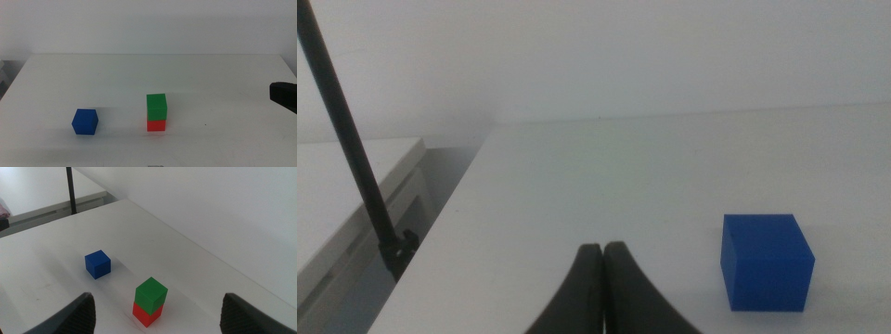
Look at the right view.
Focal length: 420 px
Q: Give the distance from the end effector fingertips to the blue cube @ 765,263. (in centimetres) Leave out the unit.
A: 19.9
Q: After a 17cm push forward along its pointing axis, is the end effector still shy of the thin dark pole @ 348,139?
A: Yes.
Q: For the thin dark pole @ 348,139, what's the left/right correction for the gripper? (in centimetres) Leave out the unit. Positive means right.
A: -23.8
